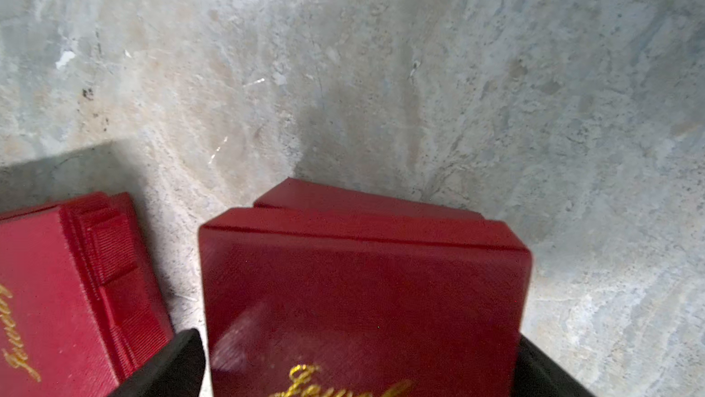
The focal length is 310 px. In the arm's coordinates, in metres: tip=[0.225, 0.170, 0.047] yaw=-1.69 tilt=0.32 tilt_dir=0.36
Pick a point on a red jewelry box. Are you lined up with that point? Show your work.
Red jewelry box: pixel (370, 331)
Going straight down, the gripper lands at: (342, 347)
Error right in the picture ≈ 0.009 m
Error up in the picture ≈ 0.018 m
Picture right, in the arm's axes = (cos(yaw), sin(yaw)) = (cos(-1.69), sin(-1.69)) = (-0.119, -0.993)
Picture up, in the arm's axes = (-sin(yaw), cos(yaw)) = (0.993, -0.119)
Move = error right × picture right + error up × picture up = 0.009 × (-0.119, -0.993) + 0.018 × (0.993, -0.119) = (0.017, -0.011) m
New position = tip + move = (0.225, 0.170) + (0.017, -0.011) = (0.242, 0.159) m
Distance to move = √(0.017² + (-0.011)²) = 0.02025 m
Lined up (within 0.02 m)? 0.02025 ≥ 0.02, so no
